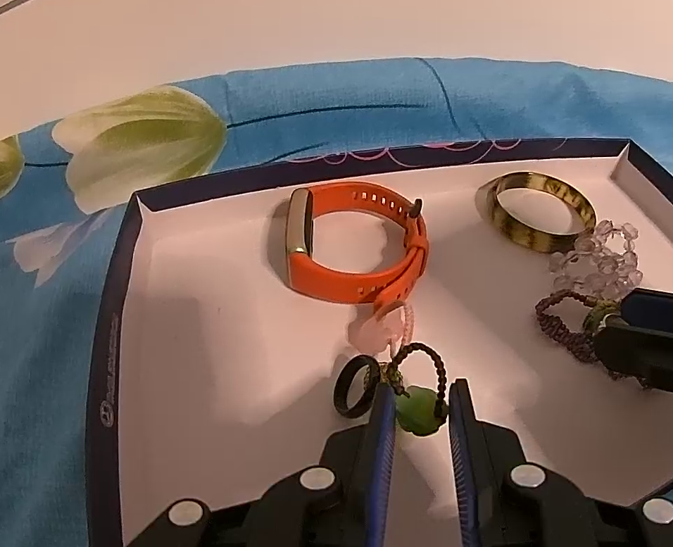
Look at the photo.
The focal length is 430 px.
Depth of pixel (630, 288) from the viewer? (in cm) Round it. I'd say 17 cm.
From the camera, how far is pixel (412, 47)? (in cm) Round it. 27 cm.
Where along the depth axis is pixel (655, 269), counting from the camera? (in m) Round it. The depth is 0.19 m.
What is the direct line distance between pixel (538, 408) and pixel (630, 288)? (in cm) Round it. It comes to 9 cm.
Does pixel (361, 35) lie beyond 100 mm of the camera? yes
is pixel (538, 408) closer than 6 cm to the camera no
